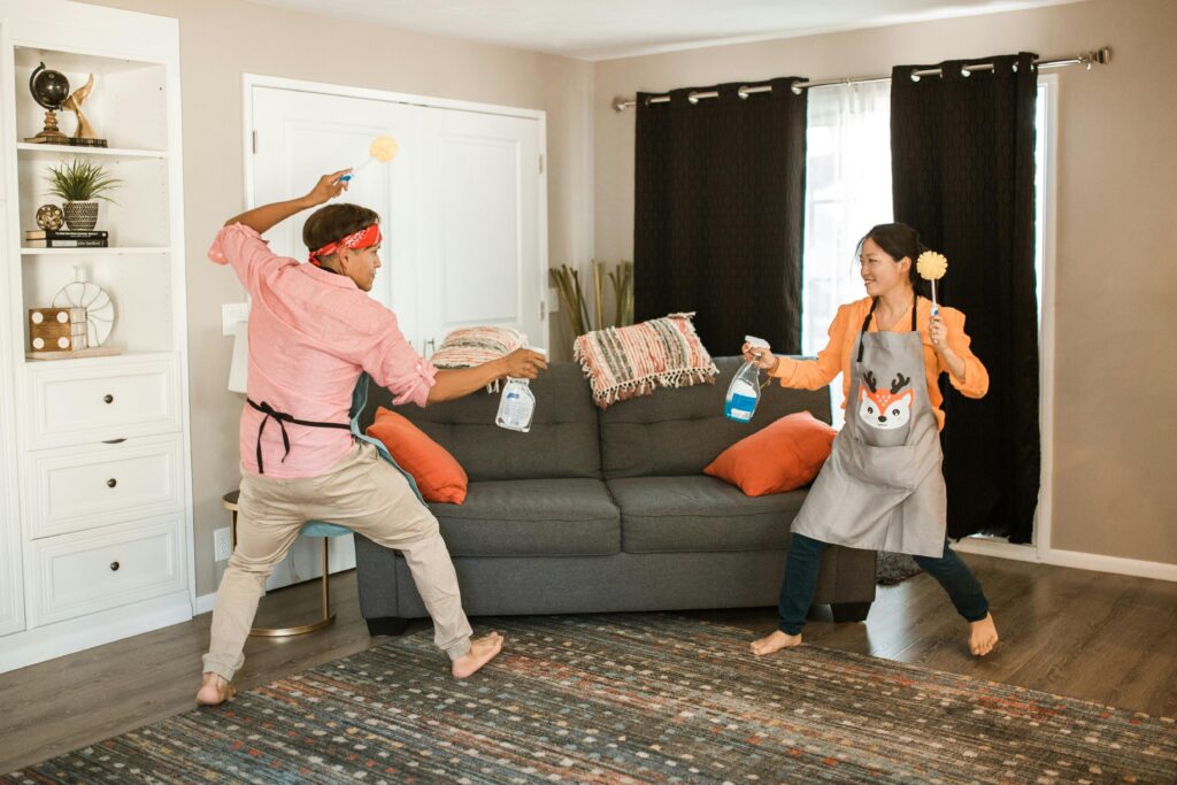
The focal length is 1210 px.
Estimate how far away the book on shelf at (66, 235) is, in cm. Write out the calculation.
Edges: (24, 235), (108, 233)
Actual span ≈ 27.1 cm
Span in the image = √((108 − 24)² + (235 − 233)²) = 84 px
Depth = focal length × actual span ÷ span in the image = 1210 × 27.1 ÷ 84 = 390.4 cm
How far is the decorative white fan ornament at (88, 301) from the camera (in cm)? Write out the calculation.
Edges: (62, 286), (109, 338)
Actual span ≈ 24.3 cm
Span in the image = √((109 − 62)² + (338 − 286)²) = 70 px
Depth = focal length × actual span ÷ span in the image = 1210 × 24.3 ÷ 70 = 420.0 cm
